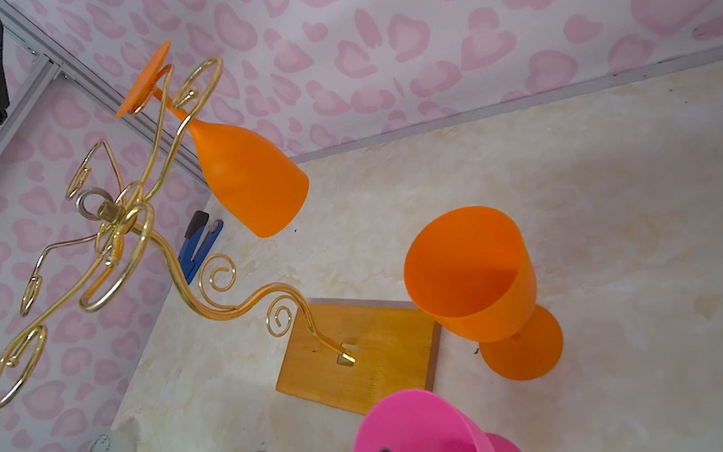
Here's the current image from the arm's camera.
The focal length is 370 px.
### i need the depth for the spot at pixel (644,105)
No need to be exact.
Approx. 44 centimeters.

### Does the camera see the spot at pixel (43,73) from a shorter distance than the spot at pixel (607,192)? Reply YES or NO.
NO.

### Give me the range from the camera to the spot at pixel (35,232). No need to be exact.
Approx. 66 centimeters.

### Find the depth of the spot at pixel (635,110). No need to be exact.
Approx. 44 centimeters.

